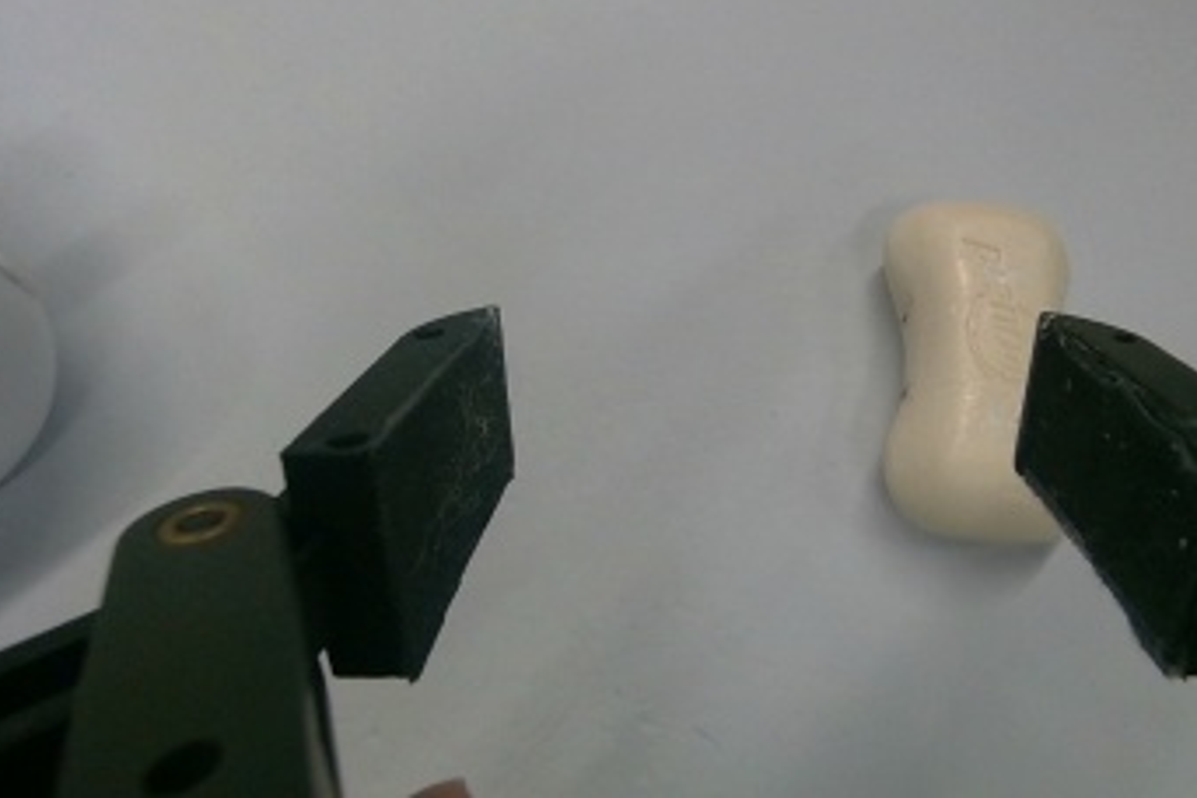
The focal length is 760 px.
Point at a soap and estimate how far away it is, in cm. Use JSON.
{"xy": [971, 365], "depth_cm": 18.4}
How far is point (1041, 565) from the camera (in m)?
0.200
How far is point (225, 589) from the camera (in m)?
0.062
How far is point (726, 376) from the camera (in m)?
0.211
